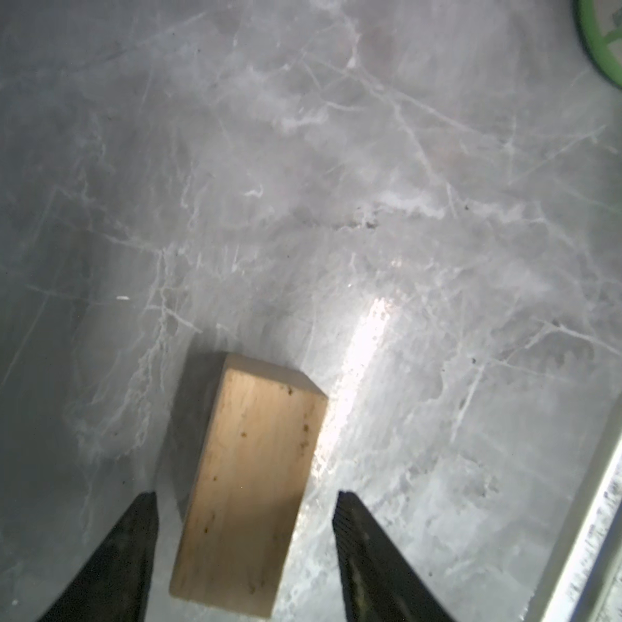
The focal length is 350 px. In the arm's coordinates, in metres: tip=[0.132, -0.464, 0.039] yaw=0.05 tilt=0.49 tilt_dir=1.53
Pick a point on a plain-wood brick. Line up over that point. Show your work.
Plain-wood brick: pixel (252, 485)
Spot straight below the gripper: (259, 508)
Gap right in the picture ~ -0.002 m
Gap up in the picture ~ 0.009 m
Picture right, in the arm's axes = (cos(yaw), sin(yaw)) = (cos(0.05), sin(0.05)) = (0.999, 0.050)
Picture up, in the arm's axes = (-sin(yaw), cos(yaw)) = (-0.050, 0.999)
Move = gap right * picture right + gap up * picture up = -0.002 * (0.999, 0.050) + 0.009 * (-0.050, 0.999) = (-0.002, 0.009) m
Goal = tip + move = (0.132, -0.464) + (-0.002, 0.009) = (0.130, -0.455) m
Length of the move = sqrt((-0.002)**2 + 0.009**2) = 0.009 m
Lined up to begin with (within 0.02 m)? 0.009 < 0.02, so yes
